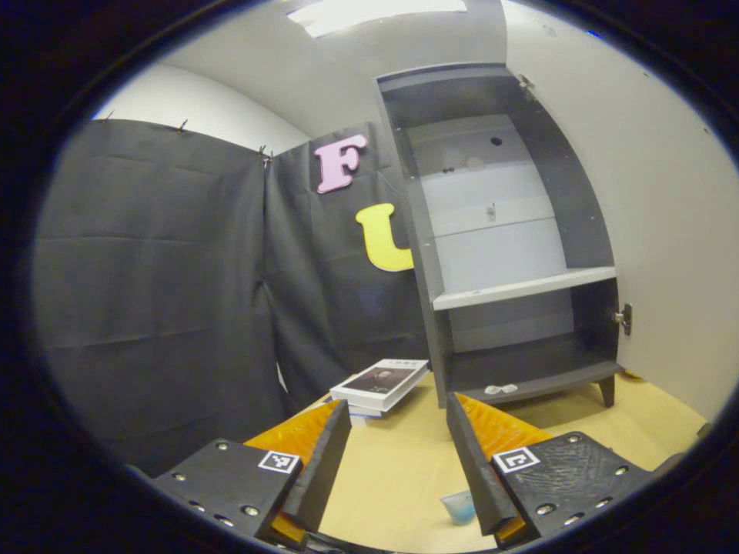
For this image, determine the depth of the small open cabinet seen at [513, 253]. In inches, please.
22.6
For this image, determine the depth of the spot at [541, 344]. In inches, please.
19.1
For this image, determine the depth of the spot at [500, 348]. In inches, please.
21.4
For this image, determine the depth of the spot at [252, 177]. In inches, please.
45.1
For this image, determine the depth of the spot at [272, 278]. In inches, please.
43.7
For this image, determine the depth of the spot at [438, 214]. In inches, please.
25.7
Distance of the spot at [212, 282] from camera < 20 inches? Answer yes or no.
No
Quick one: depth of the spot at [300, 109] in inches?
74.6
